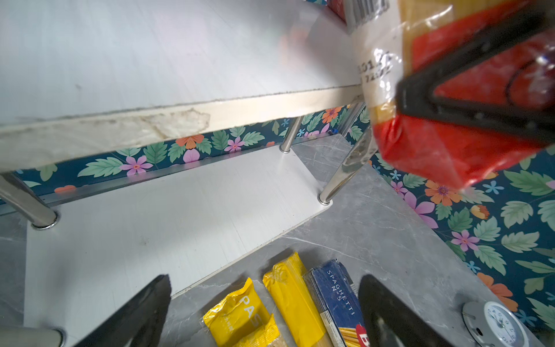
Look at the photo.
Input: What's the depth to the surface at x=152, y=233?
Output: 315mm
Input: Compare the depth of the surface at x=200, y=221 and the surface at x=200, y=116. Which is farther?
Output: the surface at x=200, y=221
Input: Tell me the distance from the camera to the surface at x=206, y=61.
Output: 101mm
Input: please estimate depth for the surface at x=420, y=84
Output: 97mm
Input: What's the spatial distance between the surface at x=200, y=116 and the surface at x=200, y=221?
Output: 295mm
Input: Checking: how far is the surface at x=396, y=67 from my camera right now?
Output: 104mm
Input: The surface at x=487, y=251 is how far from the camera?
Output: 534mm
